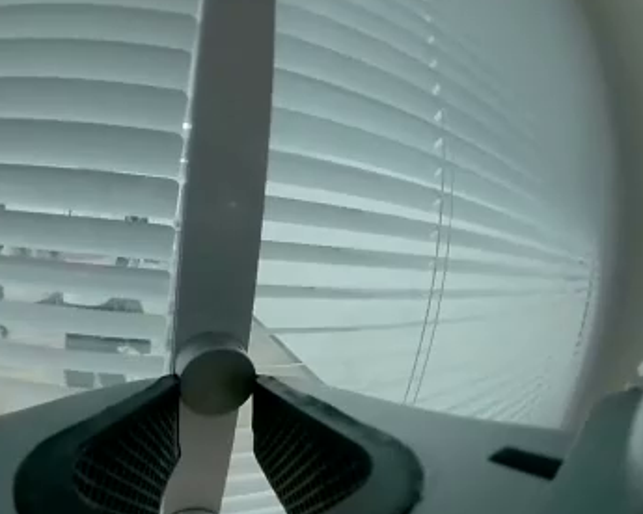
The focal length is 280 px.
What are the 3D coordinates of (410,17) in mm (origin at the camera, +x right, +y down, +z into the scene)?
(89, -189, 198)

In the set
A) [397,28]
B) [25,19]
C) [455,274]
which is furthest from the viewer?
[455,274]

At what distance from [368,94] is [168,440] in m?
0.223

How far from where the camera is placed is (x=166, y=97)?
0.102 m

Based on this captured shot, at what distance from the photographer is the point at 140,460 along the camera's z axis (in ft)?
0.237

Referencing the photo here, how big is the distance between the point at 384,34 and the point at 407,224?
0.457ft

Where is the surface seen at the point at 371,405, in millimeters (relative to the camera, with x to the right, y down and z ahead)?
(18, 46, 89)

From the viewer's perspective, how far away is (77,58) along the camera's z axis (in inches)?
2.98

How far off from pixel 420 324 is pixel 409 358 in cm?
2.9

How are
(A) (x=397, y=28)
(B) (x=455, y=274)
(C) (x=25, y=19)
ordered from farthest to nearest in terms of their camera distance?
(B) (x=455, y=274) > (A) (x=397, y=28) > (C) (x=25, y=19)

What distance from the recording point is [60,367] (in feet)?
0.308

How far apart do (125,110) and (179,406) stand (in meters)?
0.134

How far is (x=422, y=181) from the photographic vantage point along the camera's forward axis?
0.214m

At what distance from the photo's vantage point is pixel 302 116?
0.504 feet

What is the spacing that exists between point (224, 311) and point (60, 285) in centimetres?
8.0

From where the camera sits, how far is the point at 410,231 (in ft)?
0.701

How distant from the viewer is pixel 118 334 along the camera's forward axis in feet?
0.358

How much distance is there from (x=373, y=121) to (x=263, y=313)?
0.141 meters

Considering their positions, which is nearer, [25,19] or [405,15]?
[25,19]

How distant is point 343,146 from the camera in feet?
0.564

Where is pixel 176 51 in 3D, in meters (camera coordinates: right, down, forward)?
(-0.060, -0.098, 0.100)

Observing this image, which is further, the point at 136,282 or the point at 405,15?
the point at 405,15
